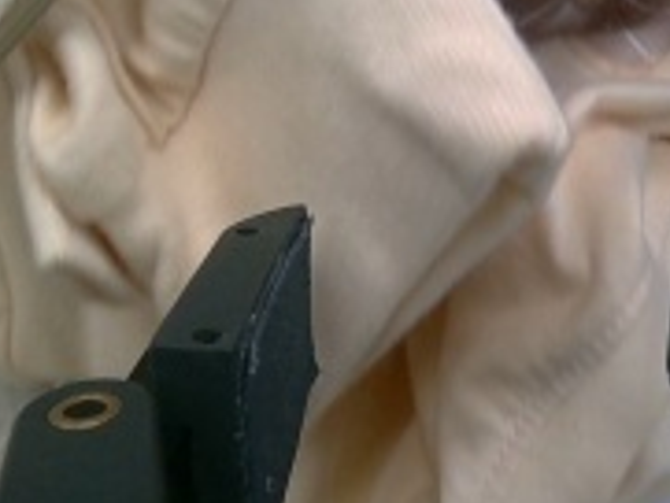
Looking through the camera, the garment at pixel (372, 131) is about 10.5 centimetres away.
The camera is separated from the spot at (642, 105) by 15.2 centimetres.
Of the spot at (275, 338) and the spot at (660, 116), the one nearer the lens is the spot at (275, 338).
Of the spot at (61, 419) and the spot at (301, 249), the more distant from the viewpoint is the spot at (301, 249).
